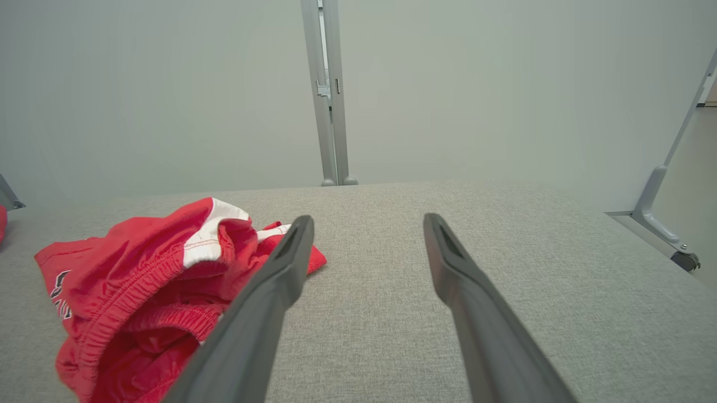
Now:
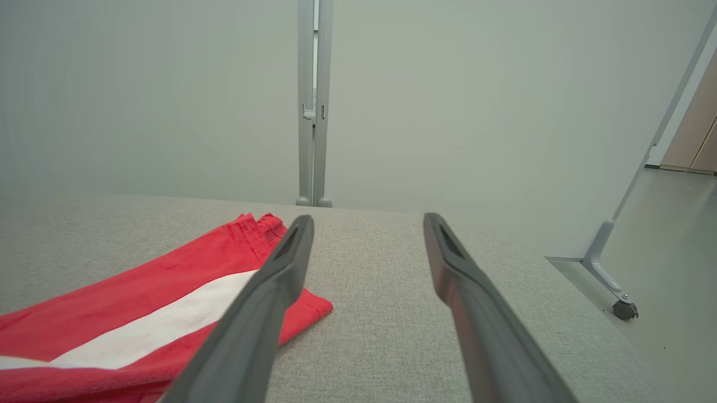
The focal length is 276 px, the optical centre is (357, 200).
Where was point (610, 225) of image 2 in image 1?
[662, 171]
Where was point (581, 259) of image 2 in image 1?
[631, 212]
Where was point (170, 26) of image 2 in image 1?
[171, 19]
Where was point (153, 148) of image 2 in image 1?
[174, 148]
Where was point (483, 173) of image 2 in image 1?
[517, 130]
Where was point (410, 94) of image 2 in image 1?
[428, 54]
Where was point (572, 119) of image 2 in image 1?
[612, 57]
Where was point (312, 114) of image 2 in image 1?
[327, 92]
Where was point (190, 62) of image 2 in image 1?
[196, 55]
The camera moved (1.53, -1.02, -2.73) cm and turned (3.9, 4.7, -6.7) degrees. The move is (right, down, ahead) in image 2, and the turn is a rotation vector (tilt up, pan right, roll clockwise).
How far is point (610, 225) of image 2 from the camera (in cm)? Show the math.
In image 1: (662, 171)
Lens distortion: too large to triangulate
Depth ~ 88.2 cm
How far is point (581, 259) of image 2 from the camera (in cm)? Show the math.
In image 1: (631, 212)
Lens distortion: too large to triangulate
Depth ~ 96.4 cm
